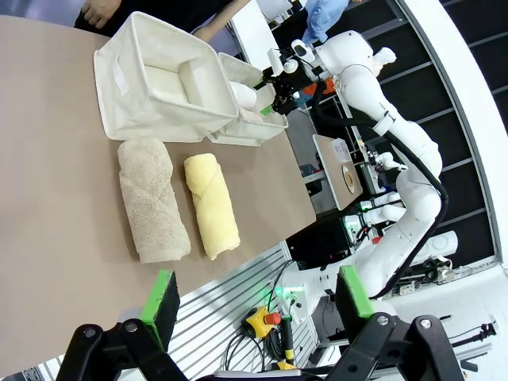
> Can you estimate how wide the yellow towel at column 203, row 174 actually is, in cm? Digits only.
7.3
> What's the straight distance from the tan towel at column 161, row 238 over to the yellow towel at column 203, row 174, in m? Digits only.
0.201
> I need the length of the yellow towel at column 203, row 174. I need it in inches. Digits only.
8.0
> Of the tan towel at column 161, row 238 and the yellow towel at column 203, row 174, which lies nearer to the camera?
tan towel
